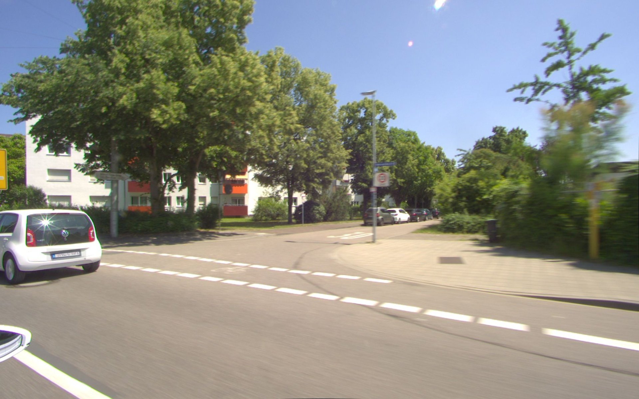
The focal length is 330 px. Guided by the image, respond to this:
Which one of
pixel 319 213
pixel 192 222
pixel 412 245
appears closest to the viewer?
pixel 412 245

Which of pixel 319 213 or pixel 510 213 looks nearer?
pixel 510 213

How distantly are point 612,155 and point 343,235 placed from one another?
12.2 meters

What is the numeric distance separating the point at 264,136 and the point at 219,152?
9339 mm

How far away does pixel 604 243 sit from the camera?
8.45m

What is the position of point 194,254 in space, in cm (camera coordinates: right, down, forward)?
(-414, 154, 1080)

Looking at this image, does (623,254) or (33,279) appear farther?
(623,254)

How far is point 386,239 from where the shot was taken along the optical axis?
16.8 m

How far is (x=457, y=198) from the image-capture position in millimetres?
21068

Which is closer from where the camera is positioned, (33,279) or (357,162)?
(33,279)

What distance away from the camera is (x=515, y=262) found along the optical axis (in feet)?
28.1

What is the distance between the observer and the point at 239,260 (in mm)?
9774

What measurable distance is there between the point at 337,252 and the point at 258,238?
6228mm

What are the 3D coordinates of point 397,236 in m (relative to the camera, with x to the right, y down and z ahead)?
(4.41, 1.71, 18.60)

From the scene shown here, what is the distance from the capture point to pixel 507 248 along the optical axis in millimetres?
11356

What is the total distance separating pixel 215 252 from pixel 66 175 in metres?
32.9

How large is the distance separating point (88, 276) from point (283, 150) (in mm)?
19046

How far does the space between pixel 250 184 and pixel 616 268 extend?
1542 inches

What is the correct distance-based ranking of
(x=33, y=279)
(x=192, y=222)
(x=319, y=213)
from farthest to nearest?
(x=319, y=213), (x=192, y=222), (x=33, y=279)

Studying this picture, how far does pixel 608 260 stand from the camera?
26.3 ft

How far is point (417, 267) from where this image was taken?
28.0ft

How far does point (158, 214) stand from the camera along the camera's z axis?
1768cm

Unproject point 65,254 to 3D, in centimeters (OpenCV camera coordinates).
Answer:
(-514, 95, 659)
